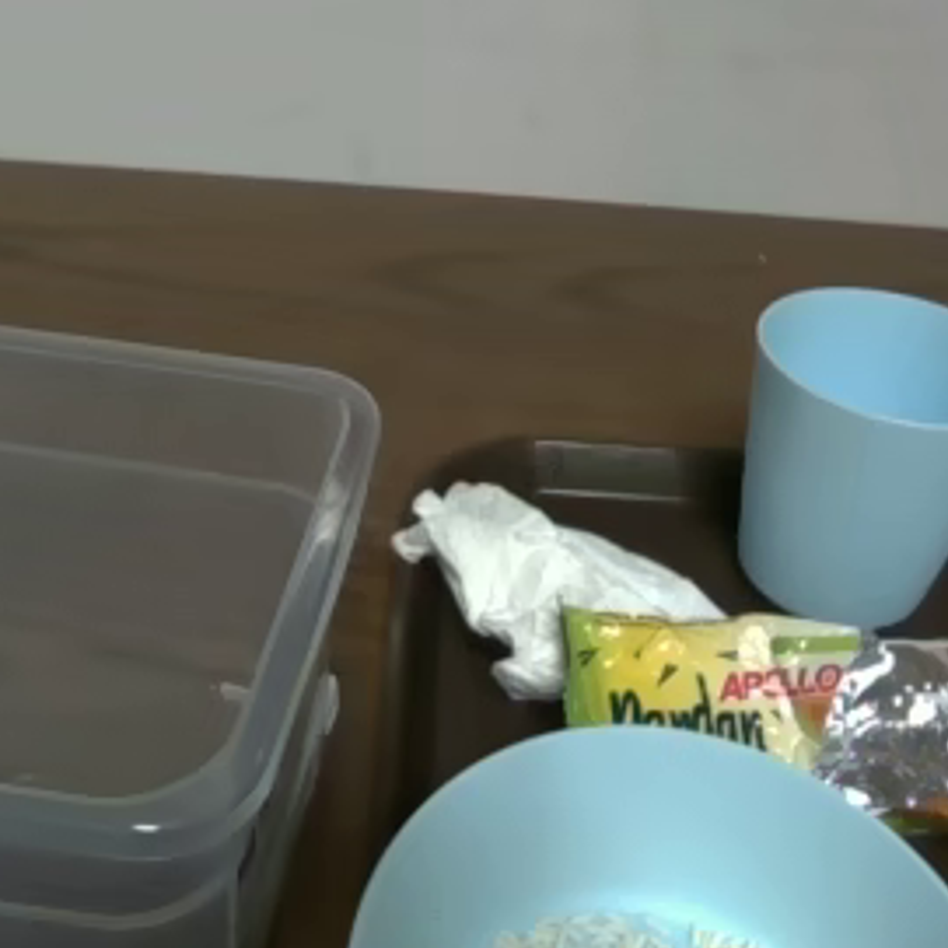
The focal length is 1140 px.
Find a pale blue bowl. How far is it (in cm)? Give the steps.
Location: (620, 820)
Opposite edges: (376, 871), (928, 871)
Size in pixels = 928 - 376 = 552 px
Actual size ~ 10.7 cm
Depth = focal length * actual size / size in pixels = 1140 * 10.7 / 552 = 22.1 cm
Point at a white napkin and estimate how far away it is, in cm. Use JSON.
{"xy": [529, 564], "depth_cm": 31.7}
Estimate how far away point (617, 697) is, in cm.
28.4
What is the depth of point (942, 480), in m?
0.301
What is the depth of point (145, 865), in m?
0.172
